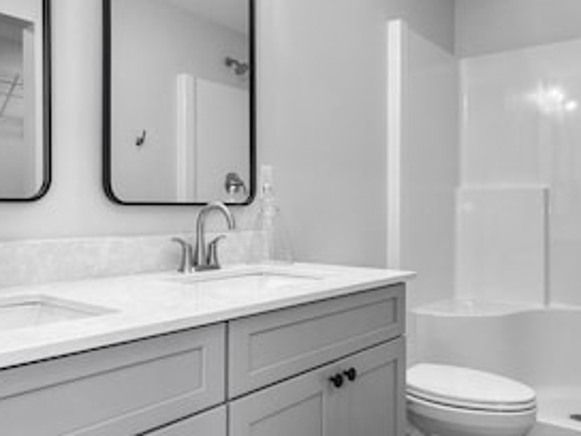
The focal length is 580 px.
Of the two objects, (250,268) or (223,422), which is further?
(250,268)

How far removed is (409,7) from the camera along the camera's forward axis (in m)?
2.95

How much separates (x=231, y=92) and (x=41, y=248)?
31.9 inches

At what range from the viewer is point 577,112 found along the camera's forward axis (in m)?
3.06

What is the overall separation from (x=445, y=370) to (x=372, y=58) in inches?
53.0

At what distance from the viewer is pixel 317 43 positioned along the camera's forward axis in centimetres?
225

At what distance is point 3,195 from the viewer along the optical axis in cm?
125

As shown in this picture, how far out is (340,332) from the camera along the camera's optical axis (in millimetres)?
1428

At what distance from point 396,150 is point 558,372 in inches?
55.9

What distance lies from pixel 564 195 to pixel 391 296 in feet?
6.02

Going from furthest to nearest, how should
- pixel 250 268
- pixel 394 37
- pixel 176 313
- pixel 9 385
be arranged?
pixel 394 37 > pixel 250 268 > pixel 176 313 > pixel 9 385

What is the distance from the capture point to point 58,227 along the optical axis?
4.49ft

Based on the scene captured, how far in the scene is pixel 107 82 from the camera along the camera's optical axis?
1454mm

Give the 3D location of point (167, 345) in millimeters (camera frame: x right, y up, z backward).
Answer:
(-210, -213, -964)

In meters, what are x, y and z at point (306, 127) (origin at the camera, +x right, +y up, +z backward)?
(0.05, 0.34, -2.19)

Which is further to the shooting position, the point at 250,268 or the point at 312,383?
the point at 250,268

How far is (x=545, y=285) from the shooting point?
3.11 meters

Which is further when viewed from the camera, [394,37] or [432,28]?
[432,28]

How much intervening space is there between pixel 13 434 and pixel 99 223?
0.78 metres

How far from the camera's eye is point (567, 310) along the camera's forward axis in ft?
9.98

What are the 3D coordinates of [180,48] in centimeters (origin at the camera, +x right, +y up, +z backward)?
(-33, 50, -168)

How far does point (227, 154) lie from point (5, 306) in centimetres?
87

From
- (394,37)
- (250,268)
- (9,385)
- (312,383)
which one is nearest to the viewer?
(9,385)
